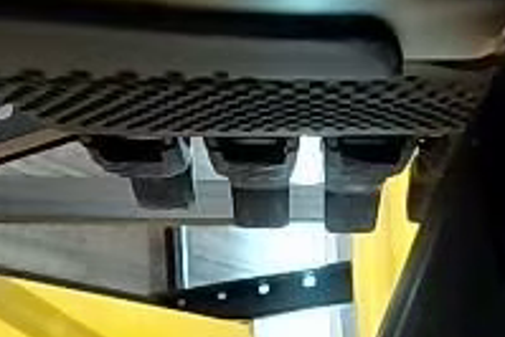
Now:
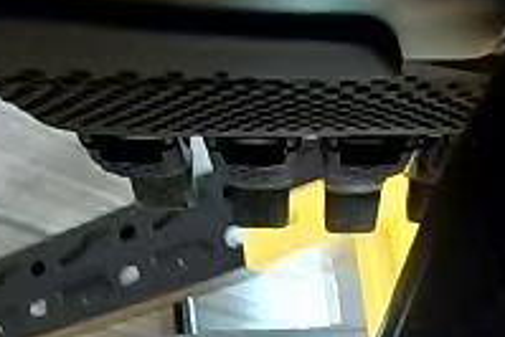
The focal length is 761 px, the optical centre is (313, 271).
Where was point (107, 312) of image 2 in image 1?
hidden
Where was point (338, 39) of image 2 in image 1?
on the gripper
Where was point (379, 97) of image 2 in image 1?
on the gripper
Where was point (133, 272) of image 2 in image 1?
hidden
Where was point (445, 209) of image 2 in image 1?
on the gripper
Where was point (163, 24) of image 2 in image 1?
on the gripper
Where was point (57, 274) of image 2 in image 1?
hidden
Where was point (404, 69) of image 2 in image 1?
on the gripper
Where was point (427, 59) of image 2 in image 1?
on the gripper
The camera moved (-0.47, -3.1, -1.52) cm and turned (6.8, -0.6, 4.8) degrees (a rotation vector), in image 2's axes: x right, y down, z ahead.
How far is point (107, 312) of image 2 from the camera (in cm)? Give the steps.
Match in image 1: hidden, so can't triangulate
Depth ≈ 36.0 cm
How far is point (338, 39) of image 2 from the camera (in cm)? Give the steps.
Match in image 1: it moves with the camera, so can't triangulate
Depth ≈ 6.5 cm
